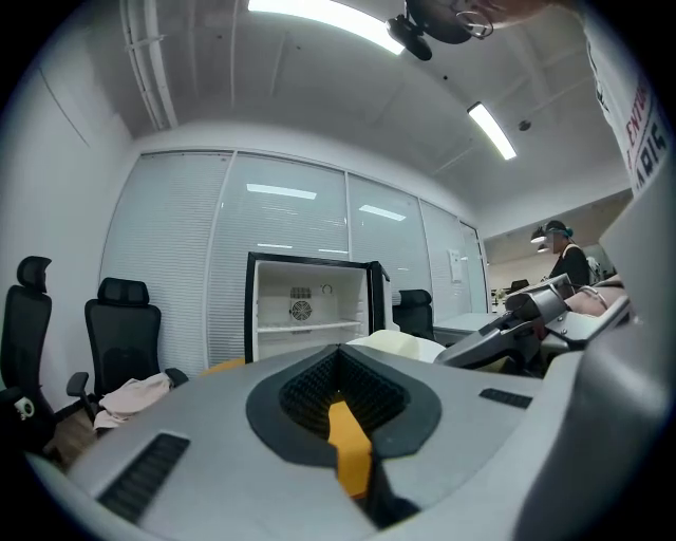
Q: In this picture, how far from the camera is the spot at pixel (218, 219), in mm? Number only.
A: 946
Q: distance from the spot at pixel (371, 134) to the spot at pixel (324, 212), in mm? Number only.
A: 1607
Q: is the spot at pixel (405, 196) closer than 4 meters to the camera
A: Yes.
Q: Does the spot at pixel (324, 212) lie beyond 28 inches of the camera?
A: Yes.
